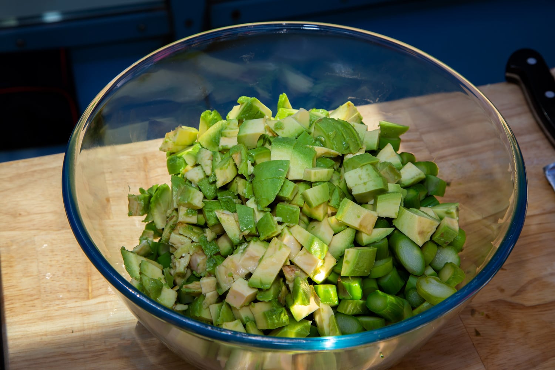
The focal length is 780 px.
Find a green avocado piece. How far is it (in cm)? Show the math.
Position in the image: (337, 135)
Edges: (314, 123), (361, 147)
Apparent size = sqrt((361 - 314)^2 + (147 - 123)^2) = 53 px
Real size: about 3.2 cm
Distance = focal length * real size / apparent size = 780 * 3.2 / 53 = 47.1 cm
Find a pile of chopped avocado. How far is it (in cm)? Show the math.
Position in the image: (296, 224)
Edges: (129, 213), (465, 235)
Apparent size = sqrt((465 - 129)^2 + (235 - 213)^2) = 337 px
Real size: about 19.2 cm
Distance = focal length * real size / apparent size = 780 * 19.2 / 337 = 44.4 cm
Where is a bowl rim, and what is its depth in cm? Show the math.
Position in the image: (311, 340)
Edges: (65, 207), (521, 224)
Apparent size = sqrt((521 - 65)^2 + (224 - 207)^2) = 456 px
Real size: about 23.0 cm
Distance = focal length * real size / apparent size = 780 * 23.0 / 456 = 39.3 cm
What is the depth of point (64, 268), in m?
0.485
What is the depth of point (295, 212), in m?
0.441
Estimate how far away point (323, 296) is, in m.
0.426
